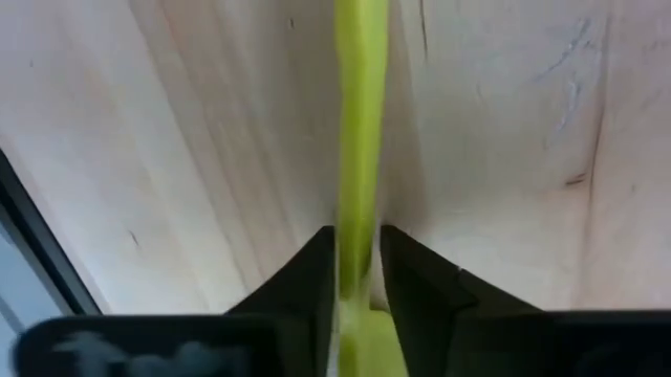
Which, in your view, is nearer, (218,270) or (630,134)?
(630,134)

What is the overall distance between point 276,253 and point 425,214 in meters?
0.051

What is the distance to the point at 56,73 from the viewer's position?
10.2cm

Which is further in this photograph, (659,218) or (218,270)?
(218,270)

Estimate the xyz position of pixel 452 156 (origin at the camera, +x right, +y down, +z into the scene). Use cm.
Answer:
(3.2, -0.8, 9.2)

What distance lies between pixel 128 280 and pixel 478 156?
0.134 metres

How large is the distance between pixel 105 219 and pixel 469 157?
124mm

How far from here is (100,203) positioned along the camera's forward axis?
0.392 ft

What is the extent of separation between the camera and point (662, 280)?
9.7cm

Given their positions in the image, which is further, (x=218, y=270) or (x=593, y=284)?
(x=218, y=270)

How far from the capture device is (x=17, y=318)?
0.494 feet

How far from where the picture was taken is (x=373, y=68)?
0.084 m

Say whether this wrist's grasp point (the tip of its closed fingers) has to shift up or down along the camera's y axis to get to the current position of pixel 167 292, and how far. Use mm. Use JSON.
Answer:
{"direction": "down", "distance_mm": 23}

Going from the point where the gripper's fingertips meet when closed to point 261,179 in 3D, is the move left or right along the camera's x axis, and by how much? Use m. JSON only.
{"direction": "left", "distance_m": 0.033}

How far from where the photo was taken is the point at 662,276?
97 mm

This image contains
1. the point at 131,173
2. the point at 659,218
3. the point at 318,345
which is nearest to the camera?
the point at 318,345

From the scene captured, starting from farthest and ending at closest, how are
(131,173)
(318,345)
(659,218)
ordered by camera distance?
(131,173) > (659,218) > (318,345)

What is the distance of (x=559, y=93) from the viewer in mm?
82

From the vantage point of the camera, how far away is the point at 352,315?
11.1cm

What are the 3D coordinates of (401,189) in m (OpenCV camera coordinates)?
(0.019, 0.001, 0.099)

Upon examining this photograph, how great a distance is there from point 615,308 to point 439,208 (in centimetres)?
6.4

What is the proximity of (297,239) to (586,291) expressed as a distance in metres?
0.090

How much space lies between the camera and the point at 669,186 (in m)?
0.087

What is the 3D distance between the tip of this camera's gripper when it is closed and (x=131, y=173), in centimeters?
8.0

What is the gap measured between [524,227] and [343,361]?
75 millimetres

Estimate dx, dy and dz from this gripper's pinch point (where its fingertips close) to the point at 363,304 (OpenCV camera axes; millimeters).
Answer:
(-1, 20, 1)

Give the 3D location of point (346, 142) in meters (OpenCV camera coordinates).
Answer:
(0.003, -0.012, 0.093)
